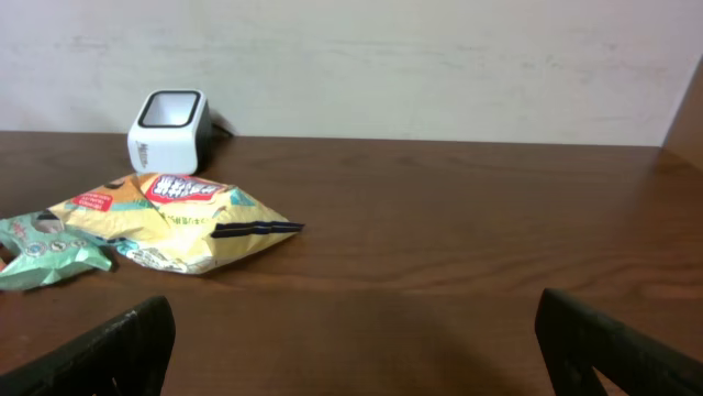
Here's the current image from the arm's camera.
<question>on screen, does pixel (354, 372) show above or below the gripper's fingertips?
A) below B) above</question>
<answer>A</answer>
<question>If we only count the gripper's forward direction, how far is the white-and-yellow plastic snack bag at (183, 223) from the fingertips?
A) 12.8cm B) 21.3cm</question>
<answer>B</answer>
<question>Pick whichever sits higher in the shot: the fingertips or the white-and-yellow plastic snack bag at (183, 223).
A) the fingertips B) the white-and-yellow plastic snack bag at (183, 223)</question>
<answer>B</answer>
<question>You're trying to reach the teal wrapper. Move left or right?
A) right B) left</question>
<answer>B</answer>
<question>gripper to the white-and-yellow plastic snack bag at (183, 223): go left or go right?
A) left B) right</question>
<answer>A</answer>
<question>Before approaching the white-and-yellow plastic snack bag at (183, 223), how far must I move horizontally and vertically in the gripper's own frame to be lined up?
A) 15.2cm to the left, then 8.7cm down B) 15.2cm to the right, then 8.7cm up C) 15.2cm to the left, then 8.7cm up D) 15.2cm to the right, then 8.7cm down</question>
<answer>A</answer>
